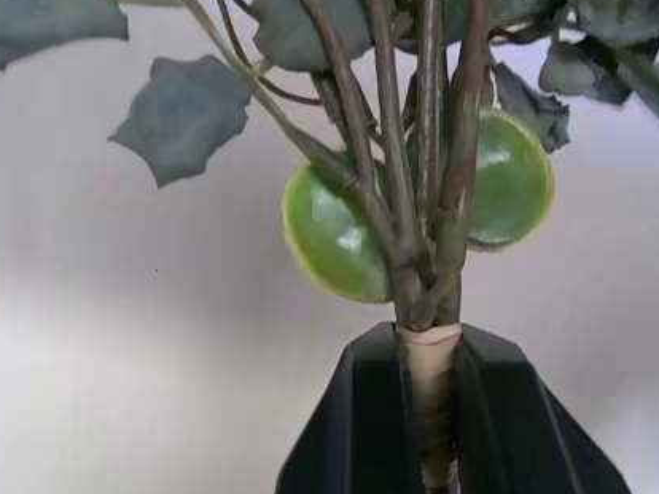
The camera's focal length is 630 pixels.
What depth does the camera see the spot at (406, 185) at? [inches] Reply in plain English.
The range from the camera to the spot at (406, 185) is 3.6 inches.
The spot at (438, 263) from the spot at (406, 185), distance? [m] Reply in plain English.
The real-world distance between the spot at (438, 263) and the spot at (406, 185) is approximately 0.012 metres.
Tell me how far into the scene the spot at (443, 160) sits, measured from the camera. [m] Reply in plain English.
The z-distance from the camera to the spot at (443, 160) is 0.092 metres.
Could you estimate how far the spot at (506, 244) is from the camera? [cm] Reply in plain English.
The estimated depth of the spot at (506, 244) from the camera is 10.5 centimetres.
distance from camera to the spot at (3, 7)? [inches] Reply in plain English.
Measured from the camera, the spot at (3, 7) is 3.6 inches away.
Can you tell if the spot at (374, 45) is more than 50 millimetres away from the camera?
Yep
